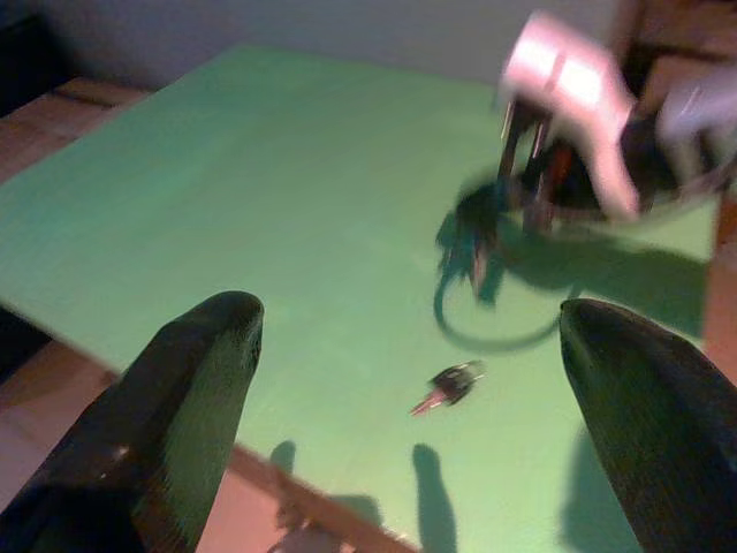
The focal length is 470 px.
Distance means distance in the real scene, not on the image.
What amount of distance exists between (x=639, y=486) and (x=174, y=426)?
0.231ft

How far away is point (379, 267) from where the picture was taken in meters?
0.352

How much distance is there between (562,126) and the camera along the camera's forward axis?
23.2 centimetres

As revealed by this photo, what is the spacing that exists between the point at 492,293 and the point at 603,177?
12.0 centimetres

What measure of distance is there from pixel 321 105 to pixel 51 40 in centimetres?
64.6

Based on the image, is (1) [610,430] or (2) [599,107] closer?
(1) [610,430]

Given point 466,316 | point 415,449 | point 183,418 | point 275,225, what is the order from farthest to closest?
point 275,225 → point 466,316 → point 415,449 → point 183,418

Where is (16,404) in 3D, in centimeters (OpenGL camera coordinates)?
(-67.2, -22.6, -86.9)

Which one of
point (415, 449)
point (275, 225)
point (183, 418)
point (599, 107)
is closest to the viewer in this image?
point (183, 418)

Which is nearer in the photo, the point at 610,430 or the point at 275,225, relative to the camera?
the point at 610,430

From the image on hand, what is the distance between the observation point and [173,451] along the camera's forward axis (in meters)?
0.061

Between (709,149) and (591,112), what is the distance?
0.057 m

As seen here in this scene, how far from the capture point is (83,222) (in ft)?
1.313

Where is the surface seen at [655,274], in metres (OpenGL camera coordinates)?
(0.206, 0.007, -0.339)

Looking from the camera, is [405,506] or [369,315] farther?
[369,315]

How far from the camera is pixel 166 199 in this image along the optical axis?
41.6 cm

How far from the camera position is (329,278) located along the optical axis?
0.346m

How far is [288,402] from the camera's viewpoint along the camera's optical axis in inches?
11.14

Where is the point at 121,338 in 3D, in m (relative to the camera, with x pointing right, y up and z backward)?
(-0.175, -0.037, -0.320)

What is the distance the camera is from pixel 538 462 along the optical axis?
0.256 meters

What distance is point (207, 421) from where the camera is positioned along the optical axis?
72 mm

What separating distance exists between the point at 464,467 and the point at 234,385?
0.203m

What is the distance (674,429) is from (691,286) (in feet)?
1.062
